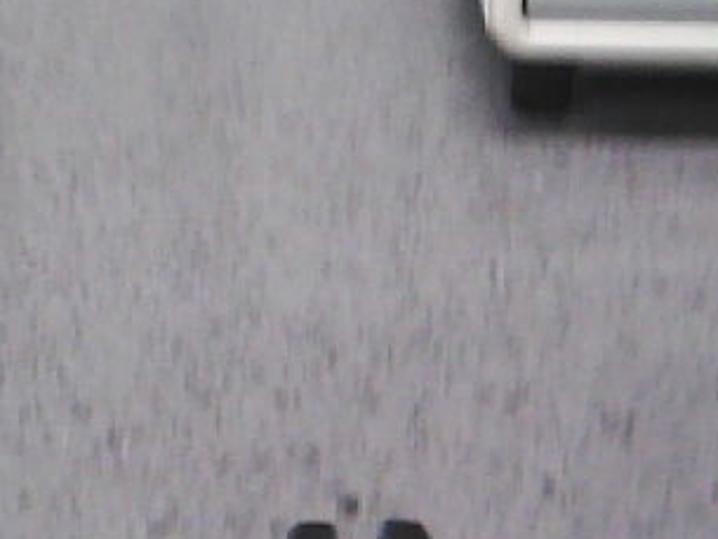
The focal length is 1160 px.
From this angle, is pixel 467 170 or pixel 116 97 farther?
pixel 116 97

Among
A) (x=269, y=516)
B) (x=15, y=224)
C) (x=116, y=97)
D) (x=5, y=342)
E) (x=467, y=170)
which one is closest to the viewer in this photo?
(x=269, y=516)

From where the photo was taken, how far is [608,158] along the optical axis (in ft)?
1.02

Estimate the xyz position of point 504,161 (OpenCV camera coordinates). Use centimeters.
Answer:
(3.9, -2.9, 31.1)

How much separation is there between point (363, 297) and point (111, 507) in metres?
0.08

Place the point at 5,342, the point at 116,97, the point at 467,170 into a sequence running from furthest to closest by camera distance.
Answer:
the point at 116,97
the point at 467,170
the point at 5,342

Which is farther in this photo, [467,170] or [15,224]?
[467,170]

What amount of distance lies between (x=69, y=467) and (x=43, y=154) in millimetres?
128

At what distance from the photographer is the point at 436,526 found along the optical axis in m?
0.20

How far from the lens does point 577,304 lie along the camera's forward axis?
0.25 metres

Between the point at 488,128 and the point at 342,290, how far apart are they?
0.306 ft

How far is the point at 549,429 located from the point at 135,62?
0.21m

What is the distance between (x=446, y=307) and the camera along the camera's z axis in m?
0.25

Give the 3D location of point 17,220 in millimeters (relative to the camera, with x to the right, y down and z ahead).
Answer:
(-83, -12, 281)

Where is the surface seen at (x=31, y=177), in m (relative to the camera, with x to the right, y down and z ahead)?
(-0.084, -0.024, 0.300)

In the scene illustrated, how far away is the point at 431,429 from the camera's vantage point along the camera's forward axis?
0.22m

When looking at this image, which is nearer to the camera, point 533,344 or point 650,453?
point 650,453

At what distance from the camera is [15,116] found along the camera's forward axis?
33.1 cm

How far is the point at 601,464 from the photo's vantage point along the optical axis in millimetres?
209

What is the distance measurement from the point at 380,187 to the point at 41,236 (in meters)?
0.09

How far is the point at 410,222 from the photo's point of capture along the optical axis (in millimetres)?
283

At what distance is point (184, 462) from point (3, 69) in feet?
0.64

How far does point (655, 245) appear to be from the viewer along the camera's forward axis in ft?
0.90
